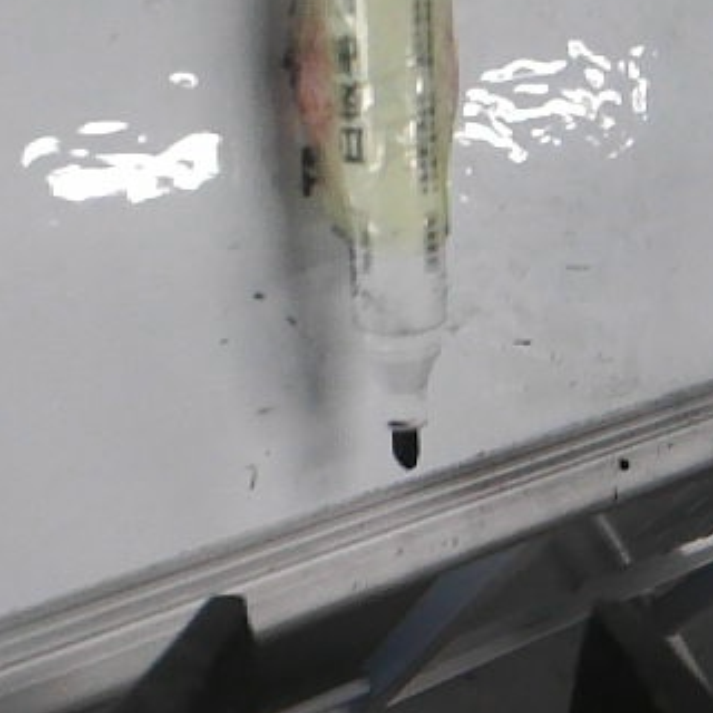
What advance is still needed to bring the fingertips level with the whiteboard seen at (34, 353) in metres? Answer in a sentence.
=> For the fingertips to be even with the whiteboard, the arm must advance 0.068 meters.
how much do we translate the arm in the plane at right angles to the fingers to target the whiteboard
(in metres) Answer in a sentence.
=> To line the gripper up with the whiteboard, it should move 0.061 meters to the left and 0.012 meters up.
